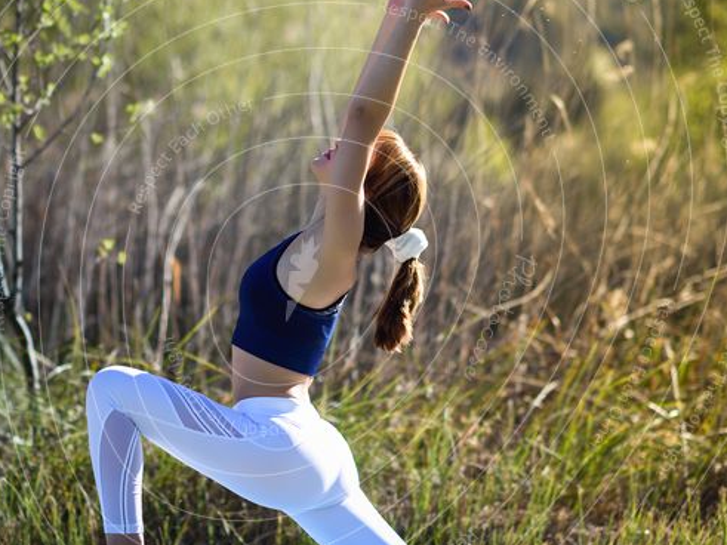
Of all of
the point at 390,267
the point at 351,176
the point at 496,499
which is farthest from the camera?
the point at 390,267

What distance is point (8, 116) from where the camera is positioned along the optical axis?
528 cm

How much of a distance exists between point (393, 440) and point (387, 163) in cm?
189

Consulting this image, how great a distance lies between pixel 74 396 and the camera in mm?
5437

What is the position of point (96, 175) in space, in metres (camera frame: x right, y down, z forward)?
(-1.31, -0.48, 6.84)

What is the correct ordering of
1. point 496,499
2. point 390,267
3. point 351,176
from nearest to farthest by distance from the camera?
point 351,176 → point 496,499 → point 390,267

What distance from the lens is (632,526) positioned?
194 inches

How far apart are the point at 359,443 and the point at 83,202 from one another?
209 centimetres

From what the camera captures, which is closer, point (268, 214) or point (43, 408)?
point (43, 408)

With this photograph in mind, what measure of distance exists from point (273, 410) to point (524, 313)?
8.39 ft

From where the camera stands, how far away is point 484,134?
22.4 feet

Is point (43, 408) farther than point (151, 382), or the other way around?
point (43, 408)

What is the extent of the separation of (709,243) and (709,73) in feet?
5.41

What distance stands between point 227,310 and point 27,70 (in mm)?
1528

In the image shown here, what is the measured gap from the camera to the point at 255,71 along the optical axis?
11.0 m

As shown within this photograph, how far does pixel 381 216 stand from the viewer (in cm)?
371

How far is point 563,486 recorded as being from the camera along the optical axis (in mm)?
5203

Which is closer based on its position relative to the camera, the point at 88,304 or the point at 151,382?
the point at 151,382

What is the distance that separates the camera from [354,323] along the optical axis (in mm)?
5828

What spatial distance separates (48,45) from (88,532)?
2.80m

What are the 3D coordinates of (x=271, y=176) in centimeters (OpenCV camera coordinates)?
(-44, -45, 661)

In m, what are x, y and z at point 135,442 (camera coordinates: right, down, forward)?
(-0.60, 0.44, 3.61)

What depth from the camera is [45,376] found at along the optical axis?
5581 millimetres
